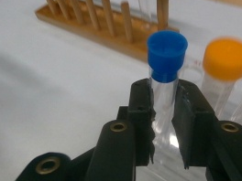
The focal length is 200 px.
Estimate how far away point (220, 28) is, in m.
0.298
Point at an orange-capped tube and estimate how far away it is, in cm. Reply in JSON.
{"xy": [225, 60], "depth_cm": 9.0}
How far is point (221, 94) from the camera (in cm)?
10.5
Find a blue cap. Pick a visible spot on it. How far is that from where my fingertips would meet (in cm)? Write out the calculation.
Where the fingertips would meet: at (158, 97), depth ≈ 11.2 cm
Blue cap: at (167, 56), depth ≈ 6.3 cm
Ahead = object depth − fingertip depth = 6.3 − 11.2 = -4.9 cm
Right of the fingertips ≈ -0.1 cm
Down from the fingertips ≈ -1.6 cm
Straight-line distance = √(ahead² + right² + down²) = √((-4.9)² + (-0.1)² + (-1.6)²) = 5.2 cm
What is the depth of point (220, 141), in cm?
6.5
